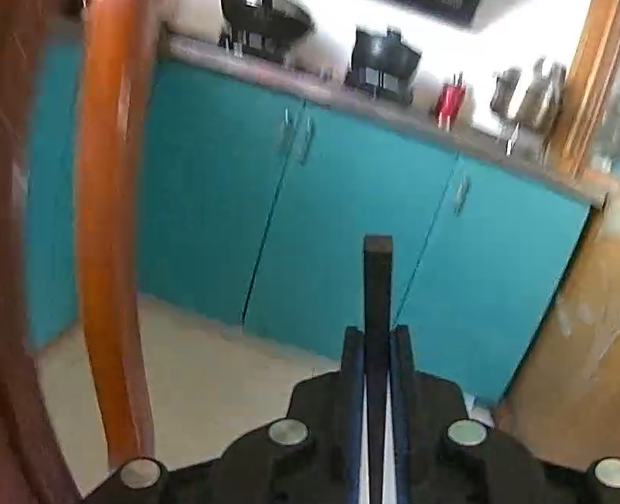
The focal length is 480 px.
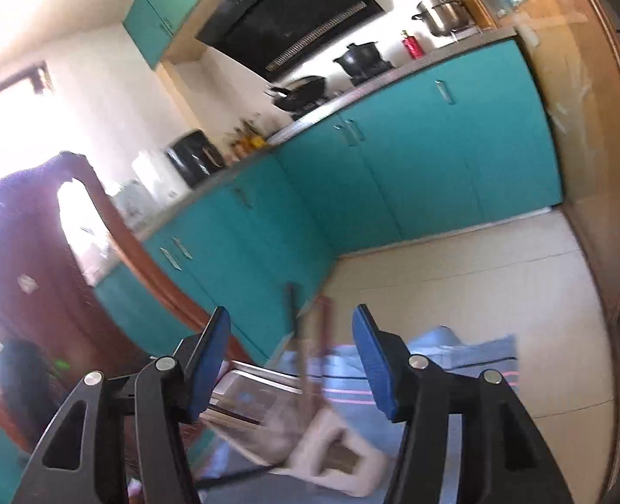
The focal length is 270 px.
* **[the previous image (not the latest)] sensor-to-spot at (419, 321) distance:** 4.3 ft
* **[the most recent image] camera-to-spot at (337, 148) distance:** 3.7 ft
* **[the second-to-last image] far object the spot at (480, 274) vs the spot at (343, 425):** the spot at (480, 274)
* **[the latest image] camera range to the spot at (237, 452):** 1.0 ft
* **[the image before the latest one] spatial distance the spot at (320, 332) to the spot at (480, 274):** 1.6 ft
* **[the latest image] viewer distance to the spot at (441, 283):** 3.2 ft
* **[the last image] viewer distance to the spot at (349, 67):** 3.4 ft
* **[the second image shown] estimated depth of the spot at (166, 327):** 2.5 ft
